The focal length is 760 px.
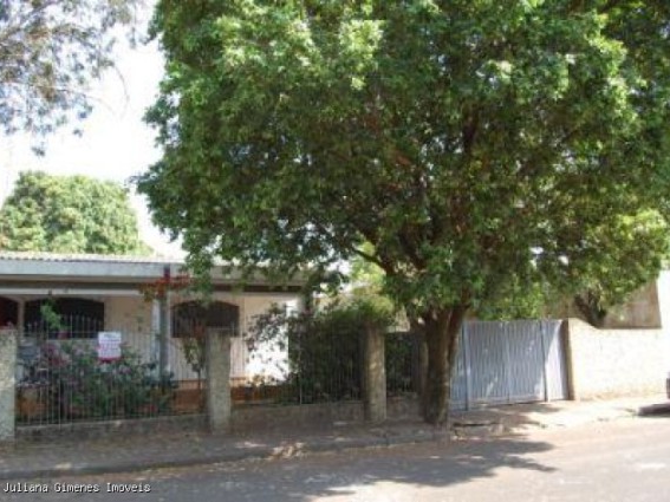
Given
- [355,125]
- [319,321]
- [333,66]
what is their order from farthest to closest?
[319,321] > [355,125] > [333,66]

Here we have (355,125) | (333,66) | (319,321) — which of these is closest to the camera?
(333,66)

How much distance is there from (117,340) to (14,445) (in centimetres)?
228

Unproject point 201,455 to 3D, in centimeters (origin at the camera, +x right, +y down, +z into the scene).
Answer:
(-194, 297, 1106)

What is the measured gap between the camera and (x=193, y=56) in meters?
10.7

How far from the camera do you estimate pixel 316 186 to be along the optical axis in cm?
1015

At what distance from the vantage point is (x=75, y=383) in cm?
1226

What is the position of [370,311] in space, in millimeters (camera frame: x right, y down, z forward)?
(703, 1196, 15165)

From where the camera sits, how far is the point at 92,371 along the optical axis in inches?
489

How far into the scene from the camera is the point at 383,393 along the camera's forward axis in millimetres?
14575

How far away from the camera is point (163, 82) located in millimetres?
9554

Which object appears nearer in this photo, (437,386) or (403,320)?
(437,386)

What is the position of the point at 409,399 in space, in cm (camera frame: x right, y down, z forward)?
(147, 294, 1512)

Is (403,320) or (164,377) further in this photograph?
(403,320)

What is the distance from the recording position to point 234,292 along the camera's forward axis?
15370 millimetres

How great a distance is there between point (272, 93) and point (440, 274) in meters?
3.46

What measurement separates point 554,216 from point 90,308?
1283cm

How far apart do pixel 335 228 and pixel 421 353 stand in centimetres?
448

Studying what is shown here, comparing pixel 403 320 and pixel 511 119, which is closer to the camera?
pixel 511 119

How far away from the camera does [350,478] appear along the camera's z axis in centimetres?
960

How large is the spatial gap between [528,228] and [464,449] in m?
3.58

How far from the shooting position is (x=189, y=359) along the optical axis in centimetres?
1339

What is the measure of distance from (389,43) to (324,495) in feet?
17.5
